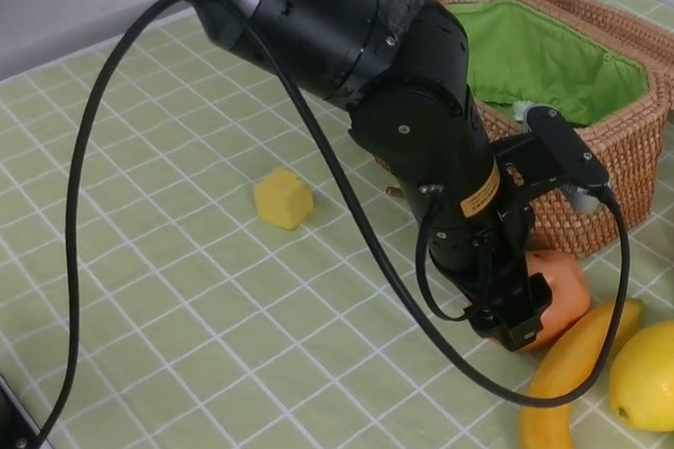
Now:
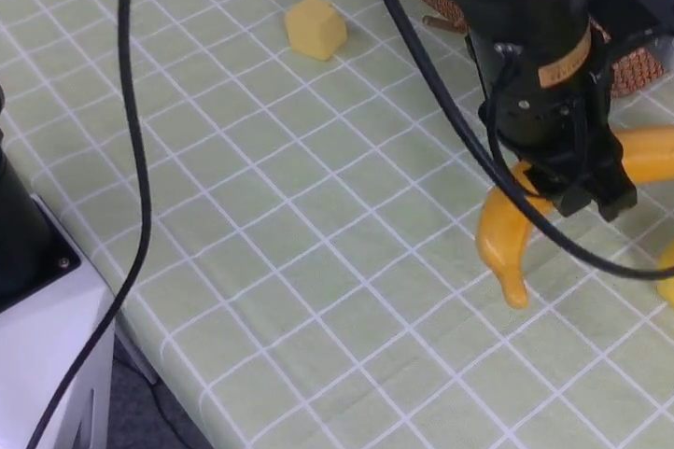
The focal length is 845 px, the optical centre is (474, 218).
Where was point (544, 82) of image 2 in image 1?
moved
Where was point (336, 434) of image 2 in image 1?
out of view
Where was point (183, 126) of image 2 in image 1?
[148, 298]
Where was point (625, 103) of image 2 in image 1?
[583, 265]
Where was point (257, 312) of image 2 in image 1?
out of view
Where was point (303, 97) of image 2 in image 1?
[269, 266]
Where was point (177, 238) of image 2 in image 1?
[137, 415]
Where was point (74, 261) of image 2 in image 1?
[31, 442]
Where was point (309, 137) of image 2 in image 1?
[274, 307]
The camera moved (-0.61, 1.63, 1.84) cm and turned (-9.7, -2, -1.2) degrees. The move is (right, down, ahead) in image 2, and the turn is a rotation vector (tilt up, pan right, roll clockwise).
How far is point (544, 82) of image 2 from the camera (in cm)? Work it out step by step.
In image 1: it moved, so can't triangulate
Depth ≈ 39.9 cm
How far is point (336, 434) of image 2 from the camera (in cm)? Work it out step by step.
In image 1: out of view, so can't triangulate
Depth ≈ 50.1 cm
